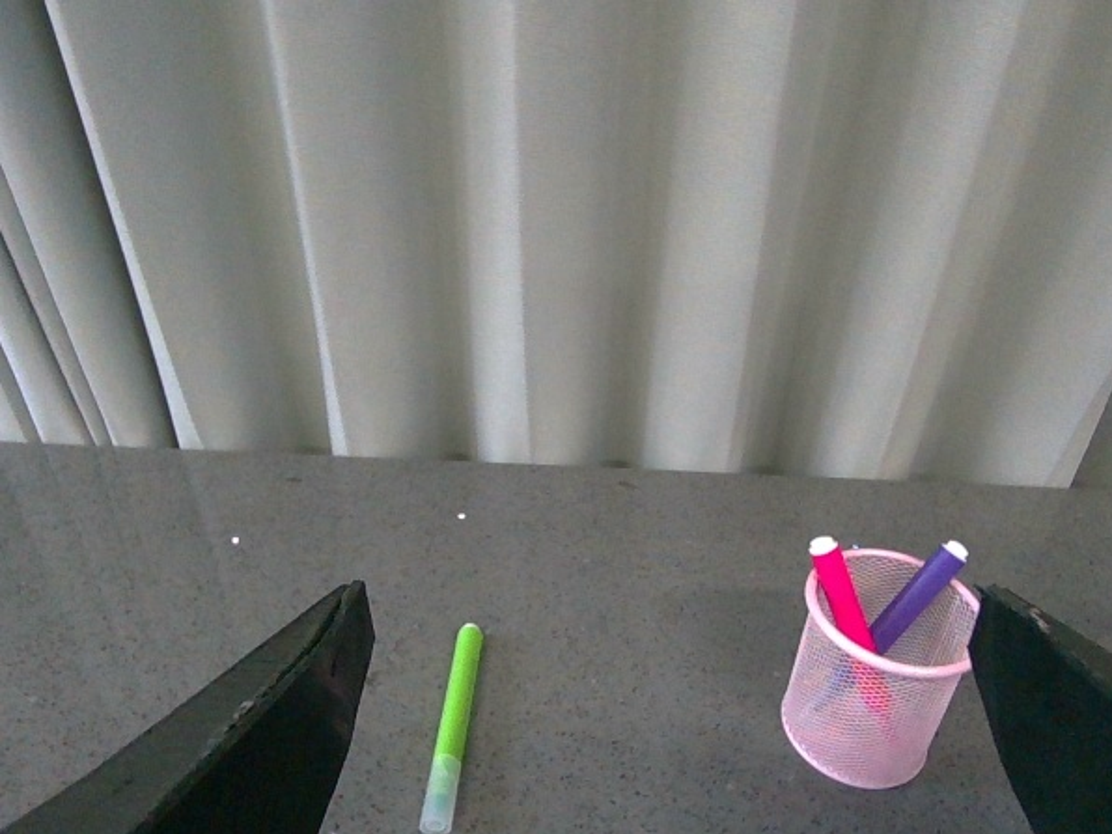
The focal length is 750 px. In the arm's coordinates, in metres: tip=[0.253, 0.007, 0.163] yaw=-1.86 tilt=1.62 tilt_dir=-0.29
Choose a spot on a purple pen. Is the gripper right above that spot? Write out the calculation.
Purple pen: pixel (930, 579)
Where the gripper would land: below the picture
Gap right in the picture ≈ 0.157 m
Gap up in the picture ≈ 0.211 m
Picture right, in the arm's axes = (cos(yaw), sin(yaw)) = (cos(-1.86), sin(-1.86)) = (-0.285, -0.958)
Picture up, in the arm's axes = (-sin(yaw), cos(yaw)) = (0.958, -0.285)
Move = gap right × picture right + gap up × picture up = 0.157 × (-0.285, -0.958) + 0.211 × (0.958, -0.285) = (0.157, -0.211) m
Target = tip + move = (0.253, 0.007) + (0.157, -0.211) = (0.410, -0.204) m
Length of the move = √(0.157² + (-0.211)²) = 0.263 m
Lined up (within 0.02 m)? 0.263 ≥ 0.02, so no
